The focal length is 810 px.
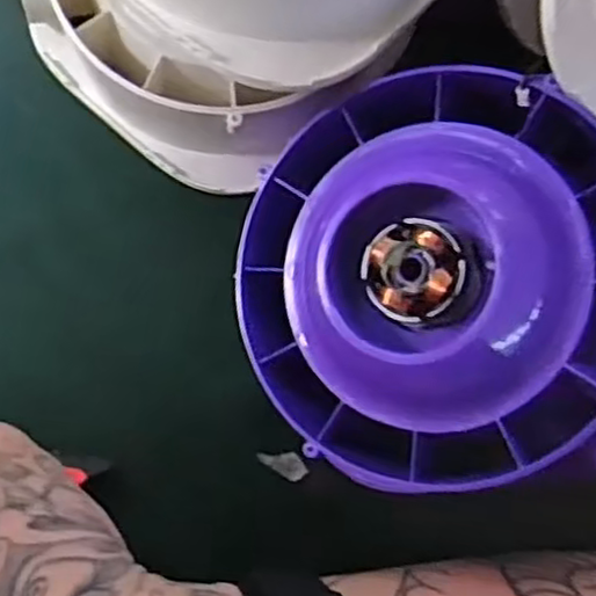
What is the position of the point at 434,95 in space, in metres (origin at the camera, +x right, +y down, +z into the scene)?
(0.042, -0.063, 0.258)

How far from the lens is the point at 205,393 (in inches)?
13.48

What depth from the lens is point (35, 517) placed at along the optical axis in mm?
238

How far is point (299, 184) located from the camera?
0.898 ft

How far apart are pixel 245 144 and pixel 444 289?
0.393 ft

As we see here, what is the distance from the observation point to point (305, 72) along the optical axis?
254 mm

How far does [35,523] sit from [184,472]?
0.109 meters

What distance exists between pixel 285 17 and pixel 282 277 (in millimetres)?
83

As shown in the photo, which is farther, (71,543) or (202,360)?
(202,360)

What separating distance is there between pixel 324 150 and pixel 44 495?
0.142 m

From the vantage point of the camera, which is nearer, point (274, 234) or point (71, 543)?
point (71, 543)

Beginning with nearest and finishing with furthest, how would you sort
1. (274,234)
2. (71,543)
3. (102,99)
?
1. (71,543)
2. (274,234)
3. (102,99)

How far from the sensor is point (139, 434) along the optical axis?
13.30 inches

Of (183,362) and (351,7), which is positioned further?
(183,362)

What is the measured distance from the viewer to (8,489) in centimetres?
24.1

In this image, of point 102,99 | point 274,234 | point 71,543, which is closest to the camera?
point 71,543

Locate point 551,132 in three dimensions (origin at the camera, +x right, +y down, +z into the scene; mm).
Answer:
(90, -59, 297)

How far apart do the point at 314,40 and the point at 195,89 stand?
0.057m

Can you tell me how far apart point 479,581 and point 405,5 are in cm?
18.8

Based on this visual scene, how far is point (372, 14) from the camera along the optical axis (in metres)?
0.260

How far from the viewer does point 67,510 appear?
24.7 centimetres

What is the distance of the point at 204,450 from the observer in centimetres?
34.3

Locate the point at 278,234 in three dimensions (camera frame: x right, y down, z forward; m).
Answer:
(-0.007, -0.021, 0.276)
